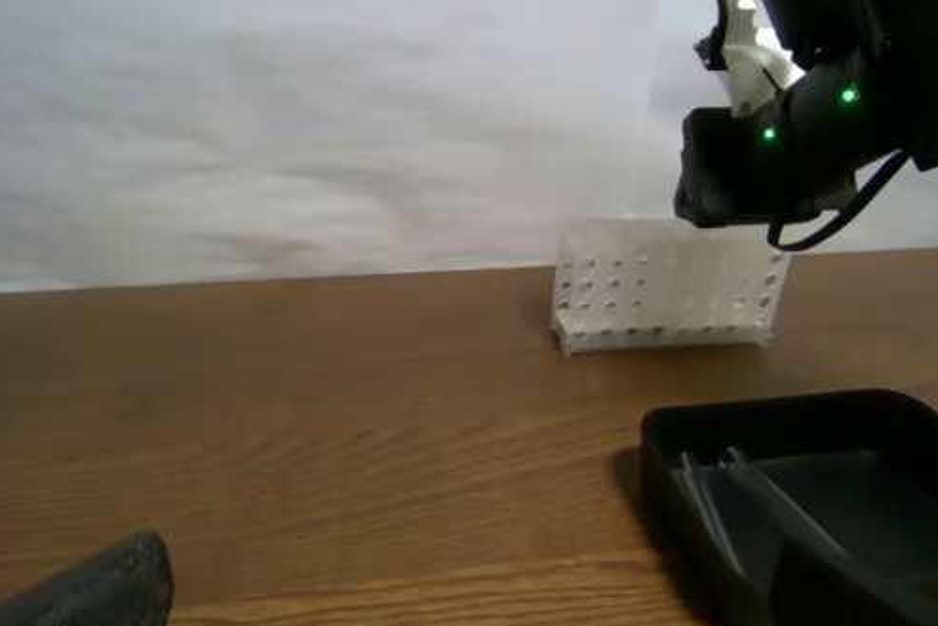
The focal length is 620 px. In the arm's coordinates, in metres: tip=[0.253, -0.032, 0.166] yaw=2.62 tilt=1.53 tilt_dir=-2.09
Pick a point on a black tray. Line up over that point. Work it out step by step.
Black tray: pixel (918, 501)
Spot straight below the gripper: below the image
Error right in the image ≈ 0.259 m
Error up in the image ≈ 0.208 m
Image right, in the arm's axes = (cos(yaw), sin(yaw)) = (cos(2.62), sin(2.62)) = (-0.867, 0.498)
Image up, in the arm's axes = (-sin(yaw), cos(yaw)) = (-0.498, -0.867)
Move = error right × image right + error up × image up = 0.259 × (-0.867, 0.498) + 0.208 × (-0.498, -0.867) = (-0.328, -0.051) m
Goal = tip + move = (0.253, -0.032) + (-0.328, -0.051) = (-0.075, -0.083) m
Length of the move = √((-0.328)² + (-0.051)²) = 0.332 m
Lined up to begin with (within 0.02 m)? 0.332 ≥ 0.02, so no
